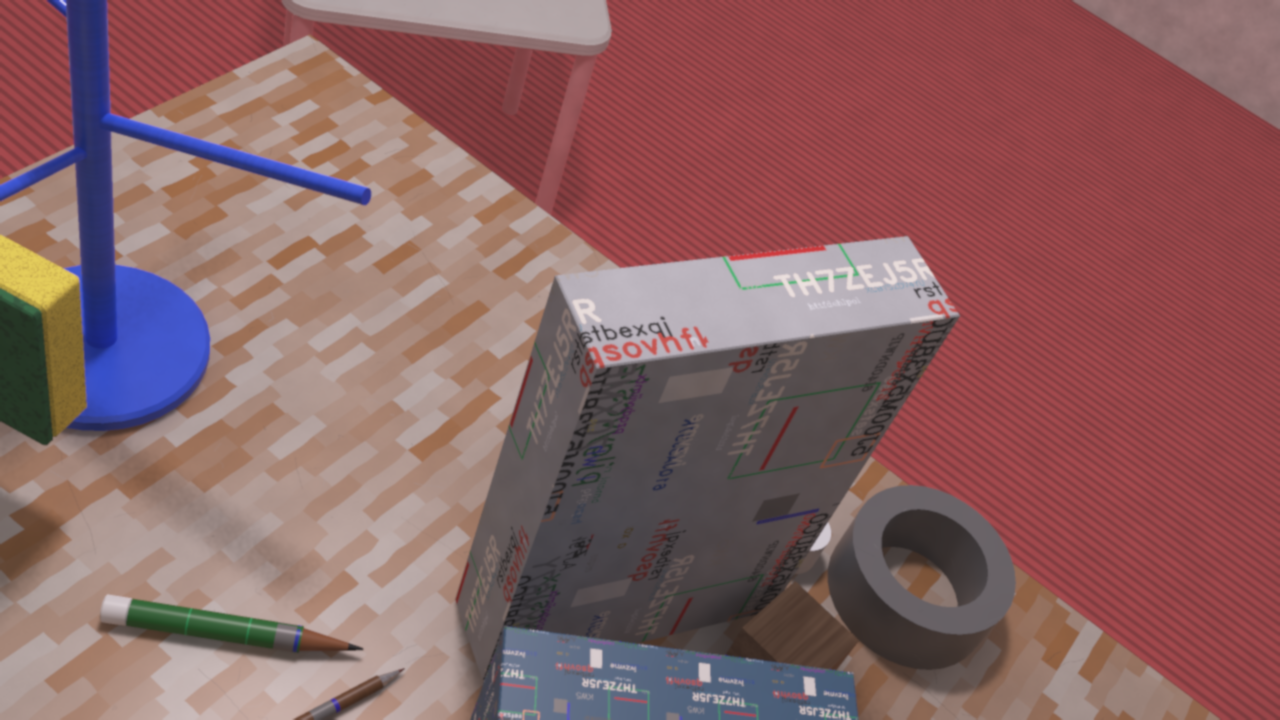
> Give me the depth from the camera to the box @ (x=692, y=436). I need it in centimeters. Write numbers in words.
seventy centimetres
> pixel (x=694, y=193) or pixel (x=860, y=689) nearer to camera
pixel (x=860, y=689)
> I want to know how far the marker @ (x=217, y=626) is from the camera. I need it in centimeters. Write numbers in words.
eighty centimetres
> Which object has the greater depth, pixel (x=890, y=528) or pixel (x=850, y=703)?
pixel (x=890, y=528)
